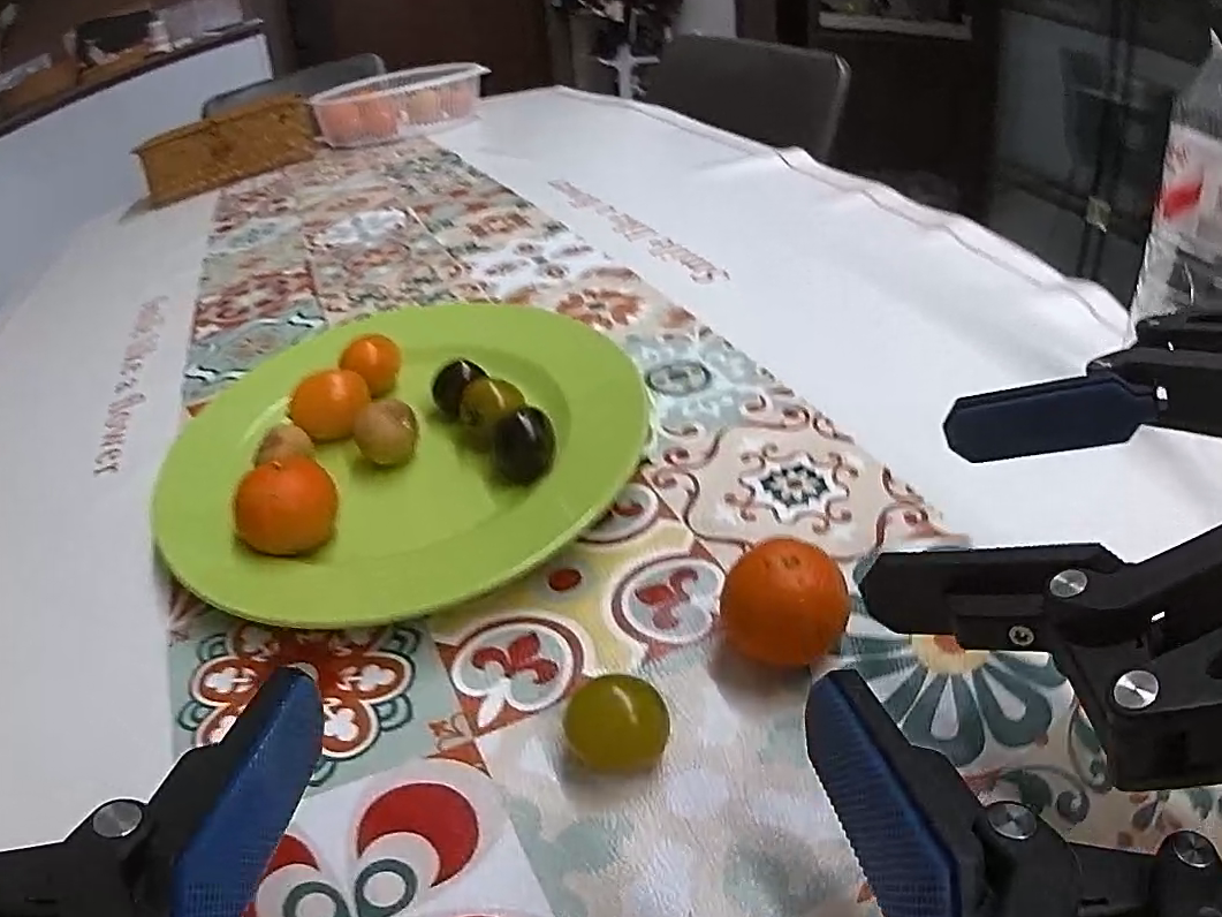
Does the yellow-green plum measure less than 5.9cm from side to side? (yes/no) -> yes
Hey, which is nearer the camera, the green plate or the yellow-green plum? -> the yellow-green plum
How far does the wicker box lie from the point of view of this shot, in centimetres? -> 83.1cm
